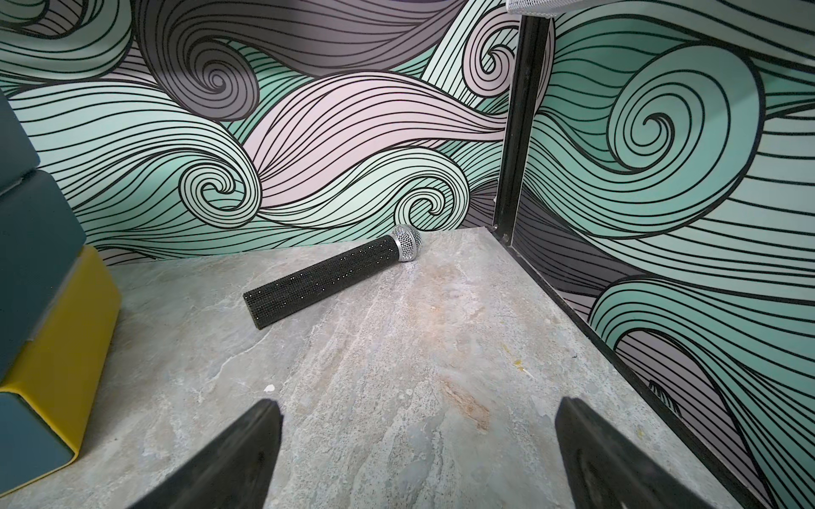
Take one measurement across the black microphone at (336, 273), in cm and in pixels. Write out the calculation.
Real size ≈ 22.4 cm
Edge pixels: (250, 312), (419, 237)
Apparent size = √((419 − 250)² + (312 − 237)²) = 185 px
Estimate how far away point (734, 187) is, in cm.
23.1
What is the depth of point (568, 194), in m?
0.40
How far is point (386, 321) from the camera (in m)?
0.31
